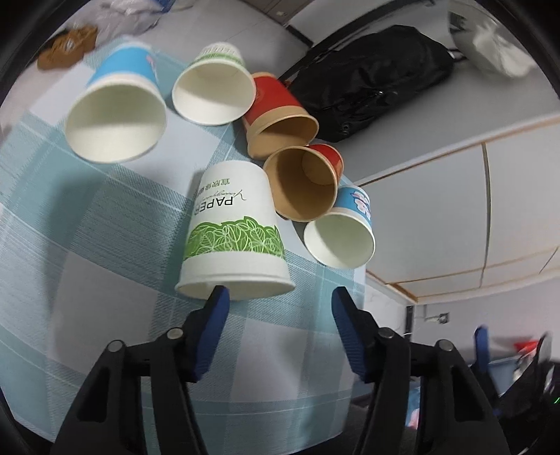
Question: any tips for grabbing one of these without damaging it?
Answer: grip gently, thin paper walls crush easily

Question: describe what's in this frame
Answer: A wrist camera view of a dark two-finger gripper over a striped blue and white cloth, with several paper cups in white-green, blue and red lying or standing on it and a black bag in the background.

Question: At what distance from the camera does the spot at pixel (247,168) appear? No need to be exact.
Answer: 5in, roughly.

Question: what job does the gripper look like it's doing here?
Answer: picking up or placing paper cups

